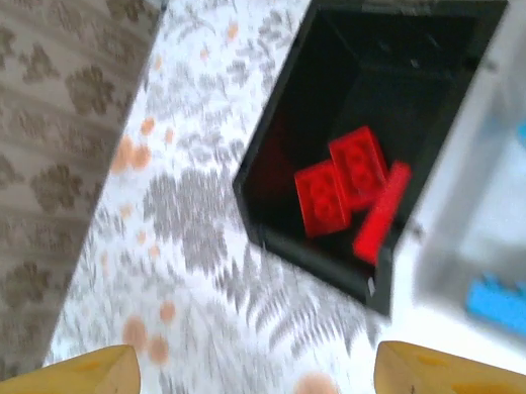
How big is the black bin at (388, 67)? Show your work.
Actual size ~ 17.6 cm
Edge pixels: (303, 268), (405, 1)
Size in pixels = sqrt((405 - 303)**2 + (268 - 1)**2) = 286 px
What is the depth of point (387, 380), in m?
0.086
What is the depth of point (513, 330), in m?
0.200
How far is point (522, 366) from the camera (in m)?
0.189
